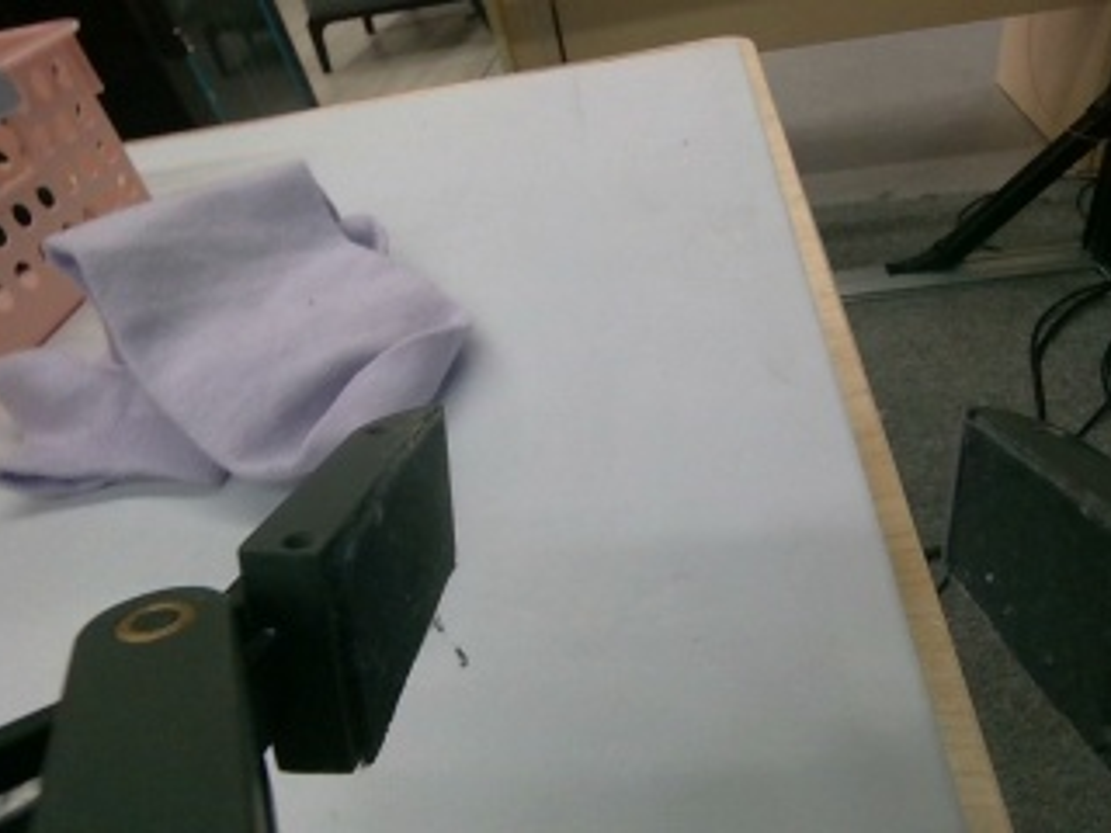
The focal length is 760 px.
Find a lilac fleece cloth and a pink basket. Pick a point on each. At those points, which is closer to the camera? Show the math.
Lilac fleece cloth: pixel (282, 338), depth: about 20.3 cm
Pink basket: pixel (36, 175), depth: about 27.9 cm
Comparison: 20.3 < 27.9
Closer: lilac fleece cloth
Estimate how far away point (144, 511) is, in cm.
19.7
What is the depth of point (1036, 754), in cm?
72.6
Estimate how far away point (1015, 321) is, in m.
1.245
